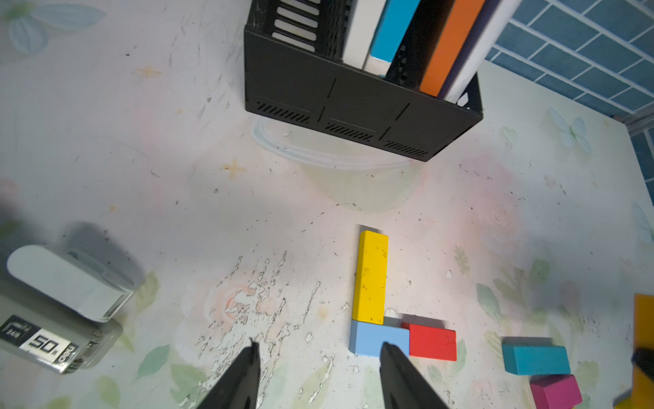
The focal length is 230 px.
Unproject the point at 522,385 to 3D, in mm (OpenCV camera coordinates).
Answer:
(245, 196, 279)

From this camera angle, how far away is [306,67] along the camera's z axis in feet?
0.701

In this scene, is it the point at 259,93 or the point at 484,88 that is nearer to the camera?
the point at 259,93

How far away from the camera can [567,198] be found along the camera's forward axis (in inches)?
15.69

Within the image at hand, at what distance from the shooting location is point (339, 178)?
0.280 metres

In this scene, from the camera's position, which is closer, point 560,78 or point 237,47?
point 237,47

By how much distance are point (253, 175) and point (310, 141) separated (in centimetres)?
8.1

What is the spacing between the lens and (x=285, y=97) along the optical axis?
0.810 feet

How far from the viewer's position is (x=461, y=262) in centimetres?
29.9

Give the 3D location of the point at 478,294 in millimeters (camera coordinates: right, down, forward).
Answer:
(201, 97, 294)

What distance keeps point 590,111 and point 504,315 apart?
1.718 ft

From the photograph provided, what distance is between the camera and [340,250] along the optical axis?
257 millimetres

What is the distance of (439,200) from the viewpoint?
0.315 meters

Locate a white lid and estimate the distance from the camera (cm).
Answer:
[63, 281], 15.9 cm

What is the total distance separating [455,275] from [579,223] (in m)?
0.293

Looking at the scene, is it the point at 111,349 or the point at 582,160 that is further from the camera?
the point at 582,160

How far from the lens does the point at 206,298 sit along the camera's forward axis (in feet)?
0.689

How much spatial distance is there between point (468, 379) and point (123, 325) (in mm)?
352
